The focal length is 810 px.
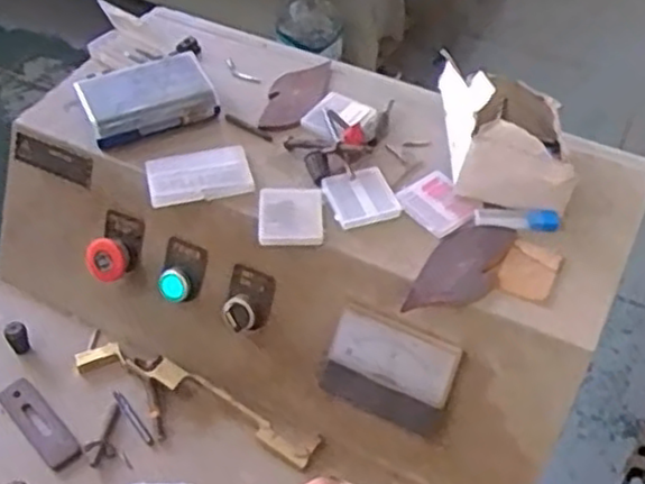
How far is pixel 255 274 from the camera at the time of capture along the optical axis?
0.687 metres

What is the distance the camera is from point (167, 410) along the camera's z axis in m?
0.714

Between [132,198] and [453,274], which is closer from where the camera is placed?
[453,274]

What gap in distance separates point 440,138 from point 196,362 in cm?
30.4

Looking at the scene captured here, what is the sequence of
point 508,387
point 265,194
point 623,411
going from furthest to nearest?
point 623,411
point 265,194
point 508,387

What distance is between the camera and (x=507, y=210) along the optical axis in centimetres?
67.4

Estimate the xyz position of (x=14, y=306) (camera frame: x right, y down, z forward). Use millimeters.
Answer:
(-305, 63, 785)

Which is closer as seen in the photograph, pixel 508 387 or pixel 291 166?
pixel 508 387

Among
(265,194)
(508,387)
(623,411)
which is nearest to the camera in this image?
(508,387)

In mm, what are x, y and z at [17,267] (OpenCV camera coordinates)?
(-303, 26, 789)

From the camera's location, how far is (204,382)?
728mm

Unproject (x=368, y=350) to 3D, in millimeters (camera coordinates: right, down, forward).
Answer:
(37, 88, 656)

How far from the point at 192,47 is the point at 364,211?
287 millimetres

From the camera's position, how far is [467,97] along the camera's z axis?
0.657m

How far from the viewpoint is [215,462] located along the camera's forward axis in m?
0.682

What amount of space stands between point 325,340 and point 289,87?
25.7 cm

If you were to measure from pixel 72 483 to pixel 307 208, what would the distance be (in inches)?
11.90

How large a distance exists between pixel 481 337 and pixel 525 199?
12.5cm

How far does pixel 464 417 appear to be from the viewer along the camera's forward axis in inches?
25.24

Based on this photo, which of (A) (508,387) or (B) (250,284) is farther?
(B) (250,284)

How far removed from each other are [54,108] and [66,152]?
0.075 m

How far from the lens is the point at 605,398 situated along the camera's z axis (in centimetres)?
182.1

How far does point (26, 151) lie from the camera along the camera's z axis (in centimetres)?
75.2
